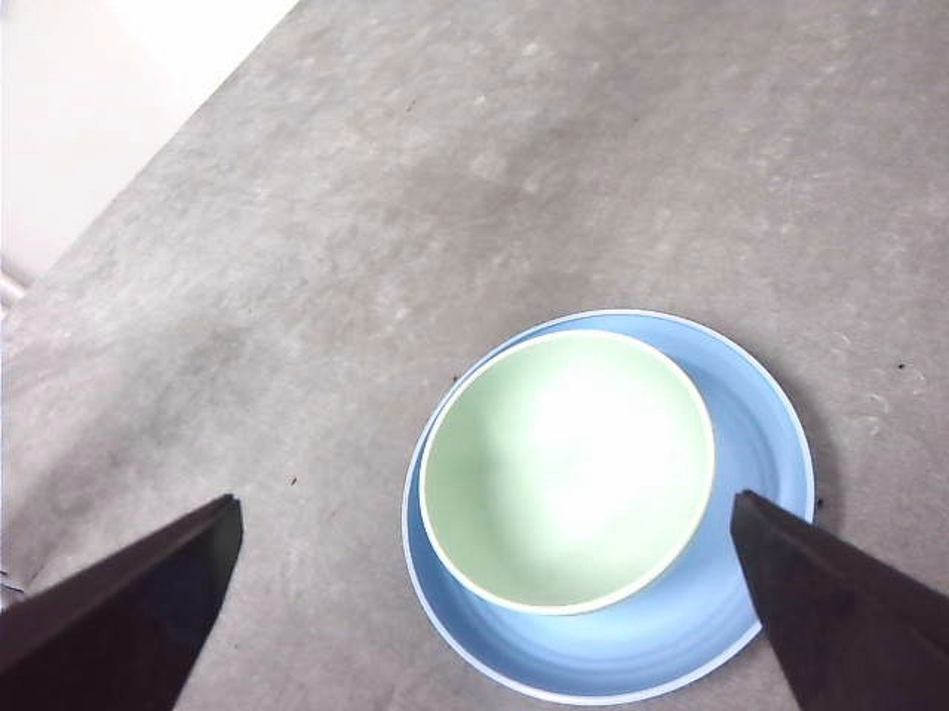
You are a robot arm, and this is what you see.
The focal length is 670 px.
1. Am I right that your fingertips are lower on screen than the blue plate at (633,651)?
No.
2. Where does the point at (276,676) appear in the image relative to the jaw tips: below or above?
Below.
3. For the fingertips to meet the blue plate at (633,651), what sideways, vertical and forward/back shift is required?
6.4 cm to the right, then 15.5 cm down, then 12.2 cm forward.
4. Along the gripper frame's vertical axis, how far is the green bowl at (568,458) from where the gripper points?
10.0 cm down.
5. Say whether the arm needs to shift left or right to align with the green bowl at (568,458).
Right.
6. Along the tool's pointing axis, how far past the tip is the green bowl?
About 19.1 cm.
